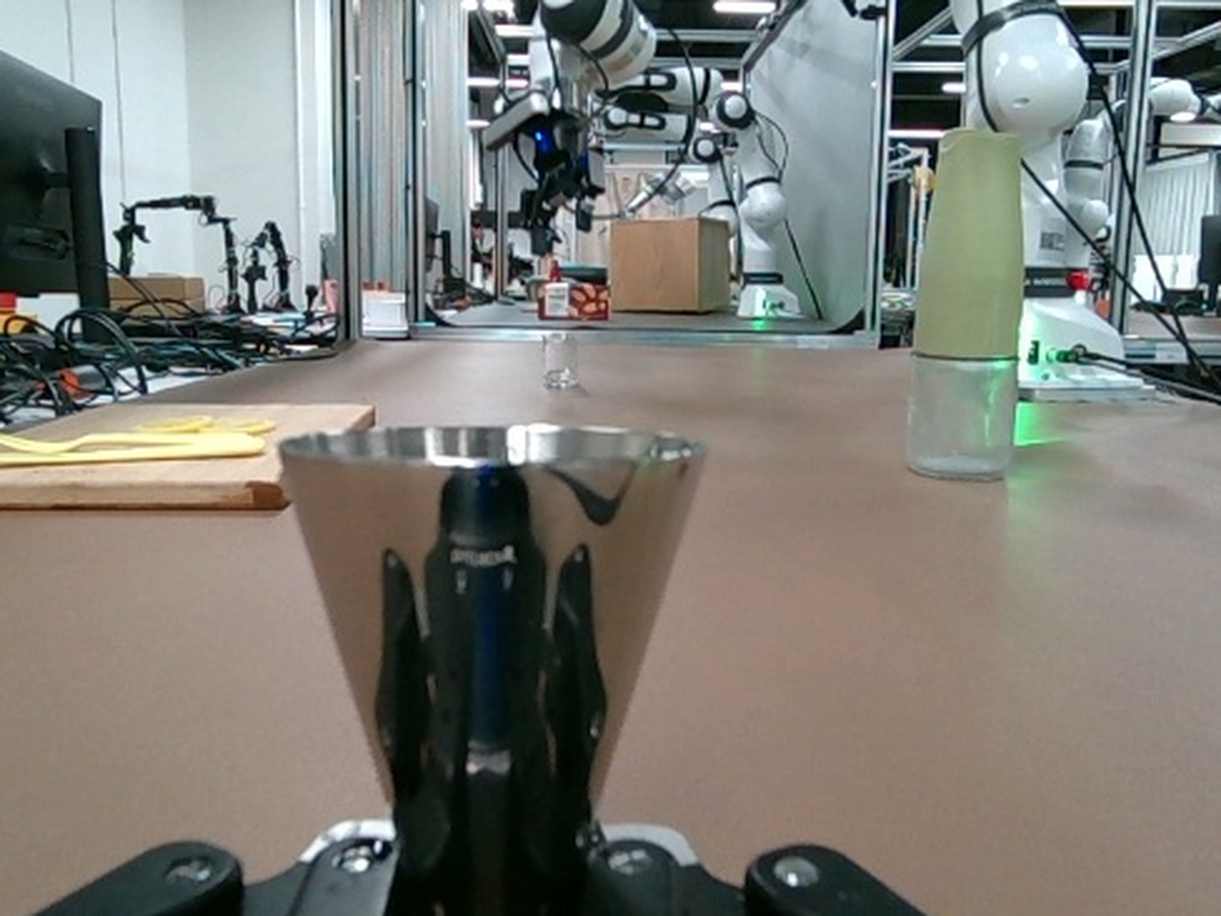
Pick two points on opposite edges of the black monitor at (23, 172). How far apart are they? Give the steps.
Actual size ≈ 31.4 cm
Opposite edges: (20, 63), (27, 294)
Apparent size = √((27 - 20)² + (294 - 63)²) = 231 px
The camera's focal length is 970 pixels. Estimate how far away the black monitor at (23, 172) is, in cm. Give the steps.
Distance from the camera = focal length × actual size / apparent size = 970 × 31.4 / 231 = 131.9 cm
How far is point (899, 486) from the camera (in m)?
0.634
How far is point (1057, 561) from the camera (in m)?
0.469
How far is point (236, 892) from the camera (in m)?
0.108
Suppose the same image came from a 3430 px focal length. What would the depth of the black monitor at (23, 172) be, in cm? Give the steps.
Distance from the camera = focal length × actual size / apparent size = 3430 × 31.4 / 231 = 466.2 cm
